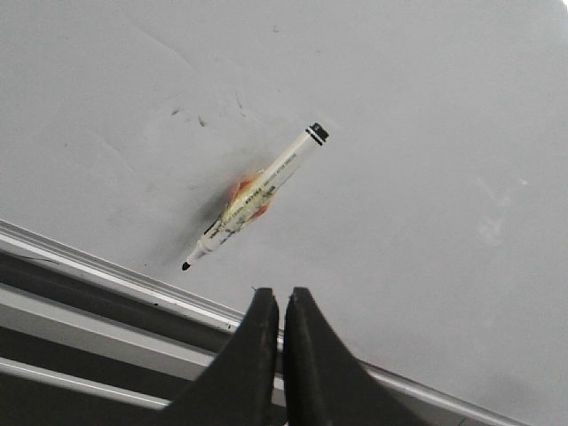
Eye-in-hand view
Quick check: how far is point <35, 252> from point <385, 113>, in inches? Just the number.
9.9
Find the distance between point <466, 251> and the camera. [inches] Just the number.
15.3
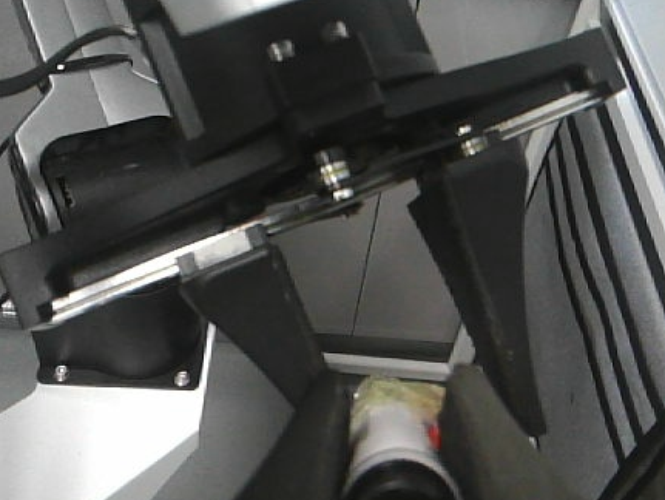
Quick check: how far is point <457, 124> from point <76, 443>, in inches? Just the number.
13.8
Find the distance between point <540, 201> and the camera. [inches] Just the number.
35.0
